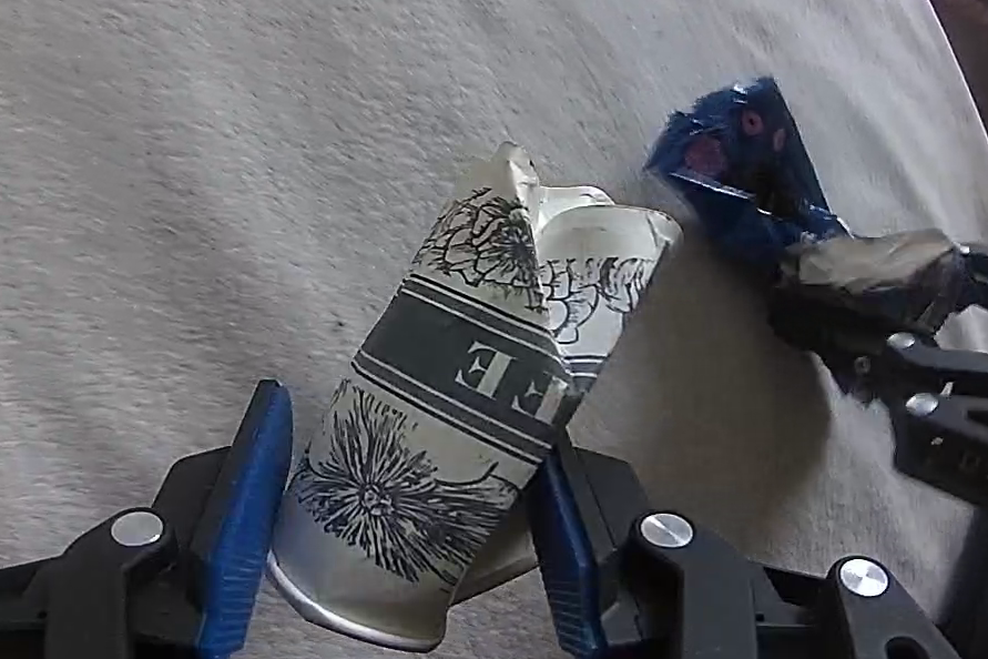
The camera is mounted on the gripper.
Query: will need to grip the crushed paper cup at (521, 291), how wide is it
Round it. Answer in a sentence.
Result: The width across the crushed paper cup at (521, 291) works out to 0.03 m.
